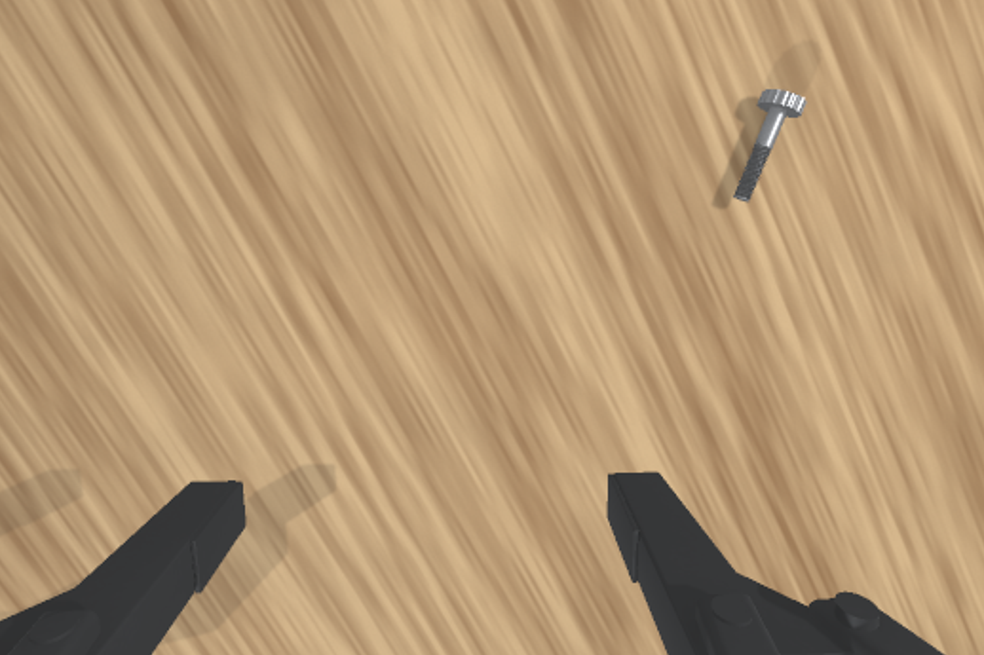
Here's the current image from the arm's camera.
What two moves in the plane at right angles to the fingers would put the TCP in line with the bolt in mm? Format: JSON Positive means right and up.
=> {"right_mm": 107, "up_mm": 74}
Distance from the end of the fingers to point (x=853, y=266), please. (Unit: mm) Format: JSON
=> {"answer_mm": 185}
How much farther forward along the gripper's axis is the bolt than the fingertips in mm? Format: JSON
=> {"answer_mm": 97}
